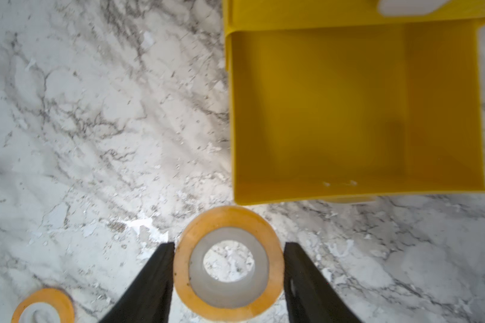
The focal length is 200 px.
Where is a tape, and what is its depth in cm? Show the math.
Position in the image: (47, 302)
Edge pixels: (18, 305), (72, 305)
Span in the image = 72 − 18 = 54 px
Actual span ≈ 5.0 cm
Depth = focal length × actual span ÷ span in the image = 200 × 5.0 ÷ 54 = 18.5 cm
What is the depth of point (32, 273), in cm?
19.8
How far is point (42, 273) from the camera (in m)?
0.20
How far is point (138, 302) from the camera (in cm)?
6.1
